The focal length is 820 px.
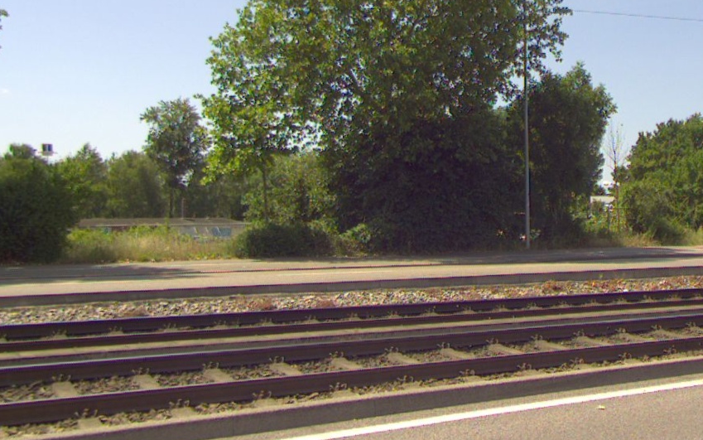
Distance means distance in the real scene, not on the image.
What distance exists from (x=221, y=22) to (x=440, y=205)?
10073 millimetres

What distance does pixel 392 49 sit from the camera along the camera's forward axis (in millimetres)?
25710

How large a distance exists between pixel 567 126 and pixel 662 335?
1023 inches

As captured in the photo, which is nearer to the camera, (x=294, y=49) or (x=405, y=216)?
(x=294, y=49)

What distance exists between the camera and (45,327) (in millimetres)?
10370

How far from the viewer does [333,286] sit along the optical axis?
13.5 m

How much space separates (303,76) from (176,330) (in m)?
19.7

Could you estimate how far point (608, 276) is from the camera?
52.5 feet

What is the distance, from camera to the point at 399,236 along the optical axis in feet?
98.4

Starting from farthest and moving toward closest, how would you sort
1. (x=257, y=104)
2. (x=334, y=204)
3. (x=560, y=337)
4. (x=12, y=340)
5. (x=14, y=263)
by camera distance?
1. (x=334, y=204)
2. (x=257, y=104)
3. (x=14, y=263)
4. (x=560, y=337)
5. (x=12, y=340)

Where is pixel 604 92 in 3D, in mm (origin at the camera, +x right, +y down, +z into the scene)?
(10953, -5268, 34218)

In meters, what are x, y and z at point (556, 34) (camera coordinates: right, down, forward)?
(7.71, -6.69, 29.83)

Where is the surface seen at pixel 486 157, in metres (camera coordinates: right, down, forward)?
(5.62, -2.47, 33.34)

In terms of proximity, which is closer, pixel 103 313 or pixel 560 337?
pixel 560 337

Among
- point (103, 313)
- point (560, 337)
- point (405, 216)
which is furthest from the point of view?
point (405, 216)

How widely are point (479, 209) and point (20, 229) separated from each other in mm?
16351

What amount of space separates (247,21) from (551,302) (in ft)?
61.5

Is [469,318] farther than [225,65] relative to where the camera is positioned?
No

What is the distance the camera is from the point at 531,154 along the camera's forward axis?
34.3 metres

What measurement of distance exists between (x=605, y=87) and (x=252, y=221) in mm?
16566

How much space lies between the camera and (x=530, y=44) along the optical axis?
30.6 m

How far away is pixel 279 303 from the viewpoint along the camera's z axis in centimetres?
1177

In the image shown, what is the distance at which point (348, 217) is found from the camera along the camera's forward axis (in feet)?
108
